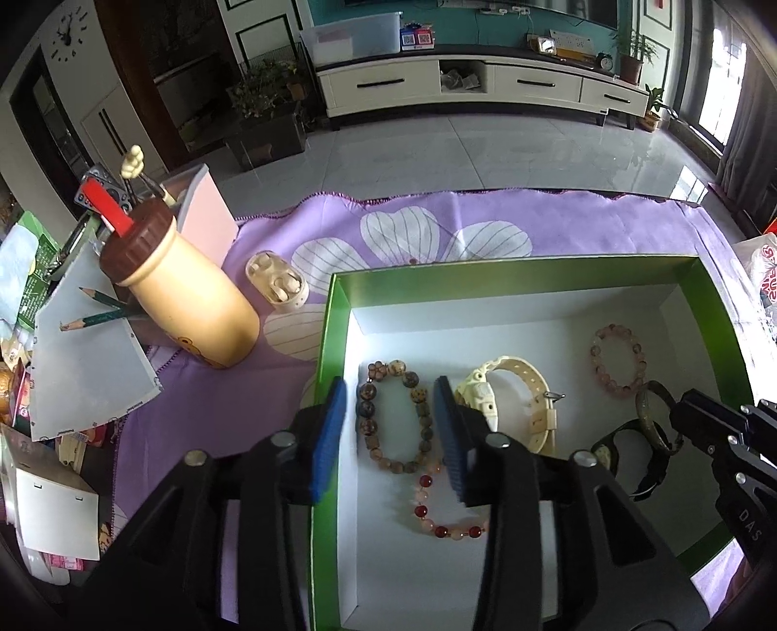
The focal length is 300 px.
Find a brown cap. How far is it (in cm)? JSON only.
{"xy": [139, 242], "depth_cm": 12.2}
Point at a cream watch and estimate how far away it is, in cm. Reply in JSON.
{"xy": [510, 403], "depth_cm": 17.8}
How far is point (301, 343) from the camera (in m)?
0.227
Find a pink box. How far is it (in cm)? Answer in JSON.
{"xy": [204, 214], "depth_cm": 25.2}
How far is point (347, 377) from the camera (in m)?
0.176
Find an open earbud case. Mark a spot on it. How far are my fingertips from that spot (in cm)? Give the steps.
Where the fingertips would meet: pixel (388, 385), depth ~ 13.1 cm
Open earbud case: pixel (277, 287), depth ~ 24.2 cm
Ahead = object depth - fingertip depth = 24.2 - 13.1 = 11.1 cm
Right of the fingertips ~ -9.4 cm
Down from the fingertips ~ -5.3 cm
Total distance = sqrt(ahead**2 + right**2 + down**2) = sqrt(11.1**2 + (-9.4)**2 + (-5.3)**2) = 15.5 cm
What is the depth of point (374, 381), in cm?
19.8
